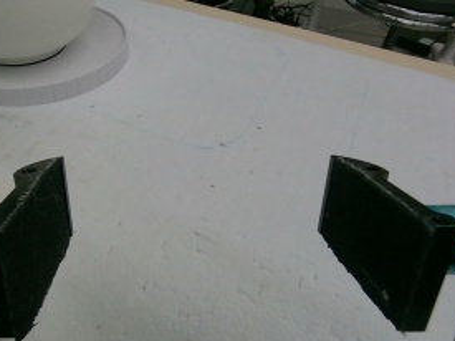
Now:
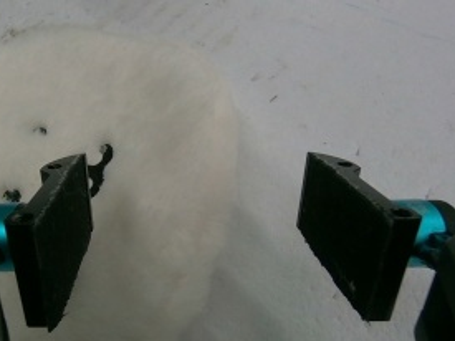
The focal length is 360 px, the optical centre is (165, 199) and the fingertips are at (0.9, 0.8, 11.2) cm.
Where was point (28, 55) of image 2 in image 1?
out of view
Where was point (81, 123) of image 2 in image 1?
out of view
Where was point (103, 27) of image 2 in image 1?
out of view
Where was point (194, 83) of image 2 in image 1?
out of view
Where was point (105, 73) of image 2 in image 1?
out of view
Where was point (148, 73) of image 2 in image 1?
out of view
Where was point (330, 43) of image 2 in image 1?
[104, 149]
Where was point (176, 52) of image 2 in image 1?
out of view
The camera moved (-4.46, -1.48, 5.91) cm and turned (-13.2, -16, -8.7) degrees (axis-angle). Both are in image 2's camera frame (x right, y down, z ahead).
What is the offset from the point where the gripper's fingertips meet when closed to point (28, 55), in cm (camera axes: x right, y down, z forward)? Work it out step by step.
Same point in image 1: out of view, so can't triangulate
Depth ≈ 18.1 cm
Right of the camera = (x - centre x) × depth / focal length = (28 - 165) × 18.1 / 360 = -6.9 cm
Down from the camera = (y - centre y) × depth / focal length = (55 - 199) × 18.1 / 360 = -7.2 cm
From the fingertips = (right, down, depth) - fingertips = (-6.9, -7.2, 18.1) - (0.9, 0.8, 11.2) = (-7.8, -8.0, 6.9) cm
If I closed now, would that point be between the fingertips? no
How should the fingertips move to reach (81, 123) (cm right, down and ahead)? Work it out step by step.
Same point in image 1: out of view, so can't triangulate
Depth ≈ 16.3 cm
Right of the camera = (x - centre x) × depth / focal length = (81 - 165) × 16.3 / 360 = -3.8 cm
Down from the camera = (y - centre y) × depth / focal length = (123 - 199) × 16.3 / 360 = -3.4 cm
From the fingertips = (right, down, depth) - fingertips = (-3.8, -3.4, 16.3) - (0.9, 0.8, 11.2) = (-4.7, -4.2, 5.1) cm
If I closed now, would that point be between the fingertips? no
